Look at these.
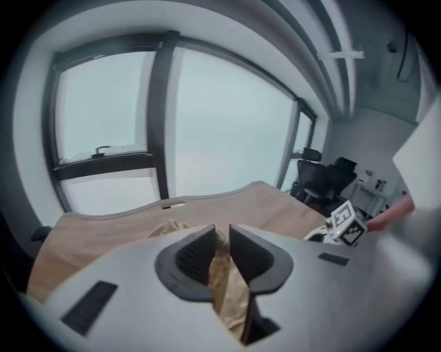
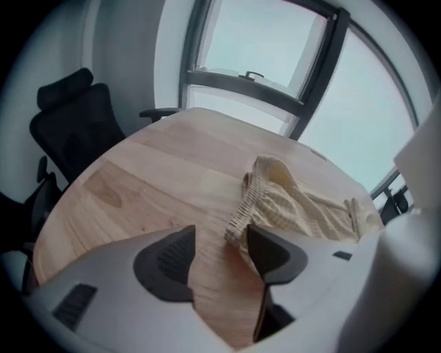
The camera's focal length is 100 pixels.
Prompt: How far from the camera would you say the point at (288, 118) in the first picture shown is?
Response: 47 inches

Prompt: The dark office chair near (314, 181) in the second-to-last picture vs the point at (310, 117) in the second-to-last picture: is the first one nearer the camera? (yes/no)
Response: Yes

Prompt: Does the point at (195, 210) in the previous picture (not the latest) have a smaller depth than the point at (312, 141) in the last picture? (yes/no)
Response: Yes

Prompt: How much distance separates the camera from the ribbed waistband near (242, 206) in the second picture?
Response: 5 inches

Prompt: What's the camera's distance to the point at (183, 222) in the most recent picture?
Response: 5 inches

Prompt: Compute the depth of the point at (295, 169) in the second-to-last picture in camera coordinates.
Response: 69 inches

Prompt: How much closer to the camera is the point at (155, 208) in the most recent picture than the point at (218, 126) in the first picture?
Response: 27 inches

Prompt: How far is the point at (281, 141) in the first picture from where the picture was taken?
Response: 51 inches

